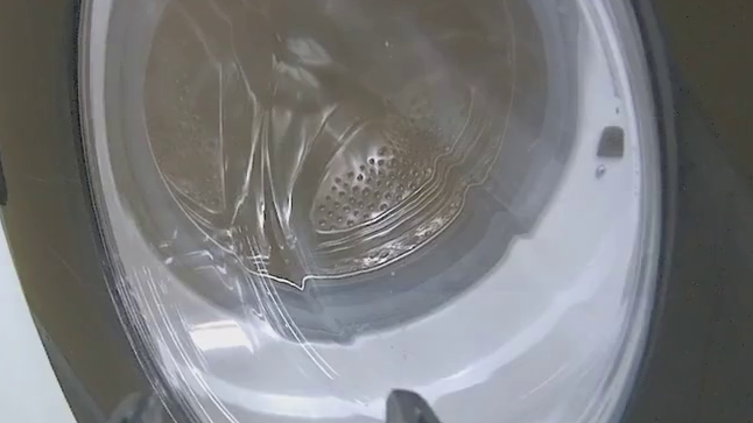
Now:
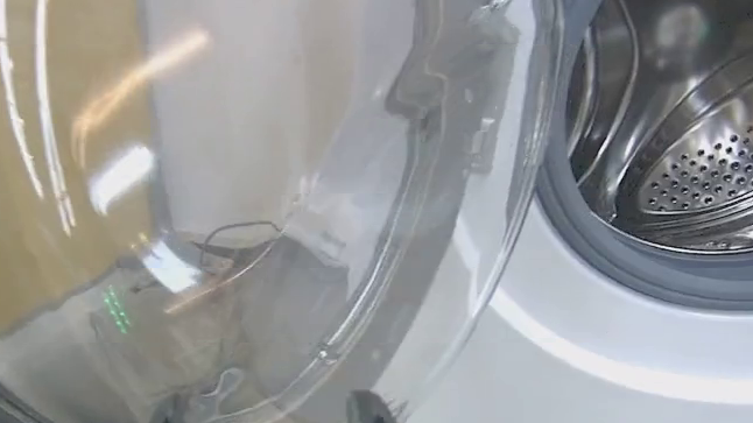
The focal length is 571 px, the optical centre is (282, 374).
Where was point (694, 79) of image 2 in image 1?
[325, 111]
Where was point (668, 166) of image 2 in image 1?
[328, 186]
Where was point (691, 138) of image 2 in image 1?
[340, 161]
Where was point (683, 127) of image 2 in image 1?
[331, 152]
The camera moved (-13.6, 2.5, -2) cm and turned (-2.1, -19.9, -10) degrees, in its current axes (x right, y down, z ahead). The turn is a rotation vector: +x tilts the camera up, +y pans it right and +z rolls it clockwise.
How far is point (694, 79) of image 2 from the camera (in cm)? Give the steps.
Match in image 1: (325, 111)
Lens distortion: too large to triangulate
Depth ≈ 66.5 cm
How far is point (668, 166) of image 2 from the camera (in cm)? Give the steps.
Match in image 1: (328, 186)
Lens distortion: too large to triangulate
Depth ≈ 72.5 cm
